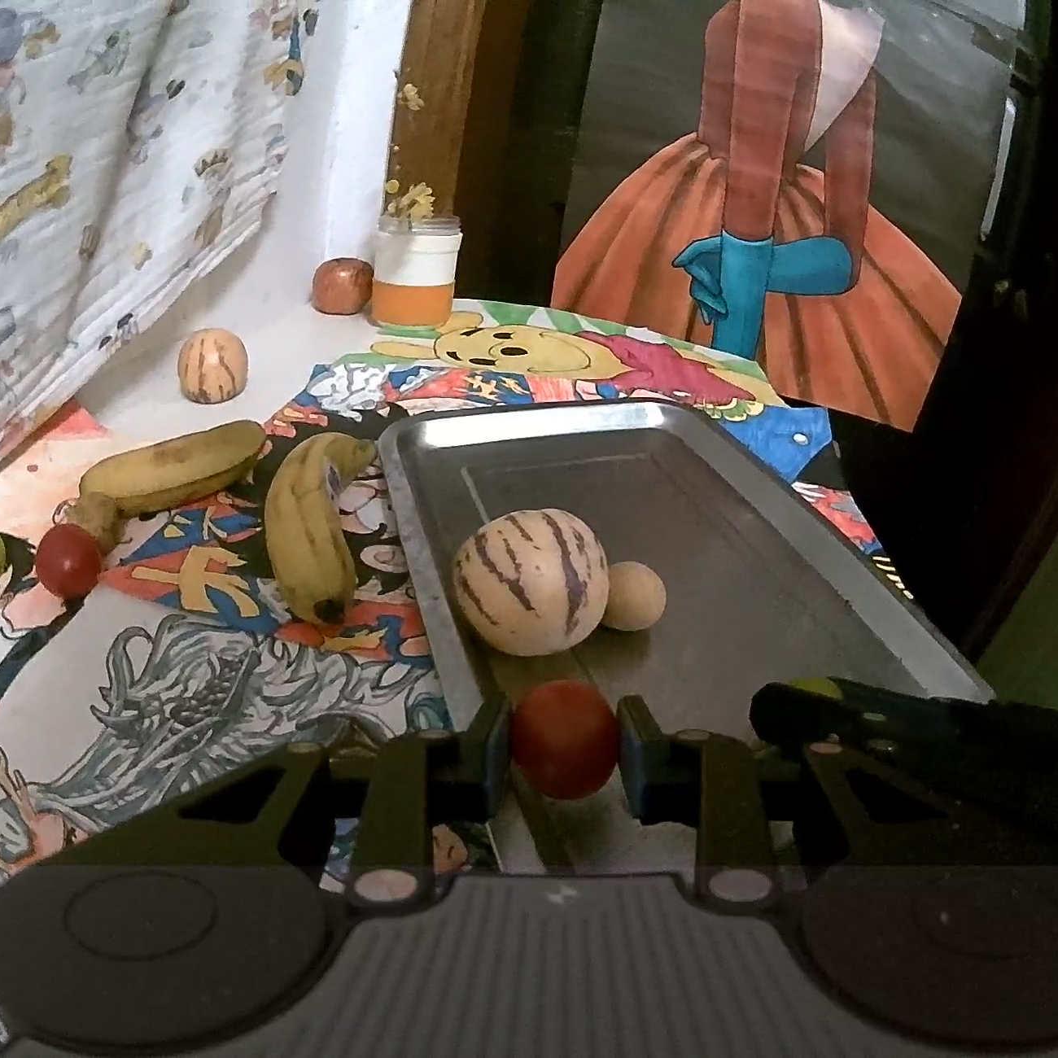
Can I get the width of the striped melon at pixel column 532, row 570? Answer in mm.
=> 51 mm
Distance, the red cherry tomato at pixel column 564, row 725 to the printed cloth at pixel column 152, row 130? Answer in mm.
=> 430 mm
